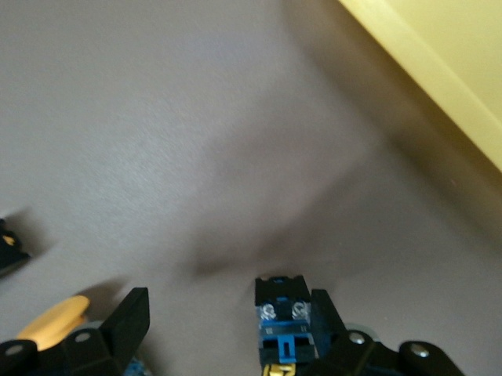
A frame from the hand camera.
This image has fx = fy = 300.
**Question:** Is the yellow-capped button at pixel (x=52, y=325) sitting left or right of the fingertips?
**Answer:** left

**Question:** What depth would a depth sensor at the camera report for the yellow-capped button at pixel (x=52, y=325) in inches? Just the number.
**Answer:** 6.3

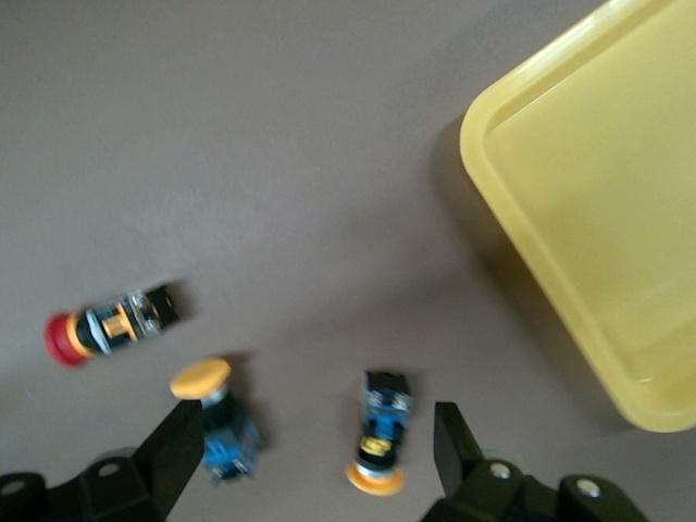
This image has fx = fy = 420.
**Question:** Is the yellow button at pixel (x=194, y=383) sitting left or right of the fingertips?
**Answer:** left

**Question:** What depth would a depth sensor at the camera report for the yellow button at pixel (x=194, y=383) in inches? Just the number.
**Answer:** 10.8

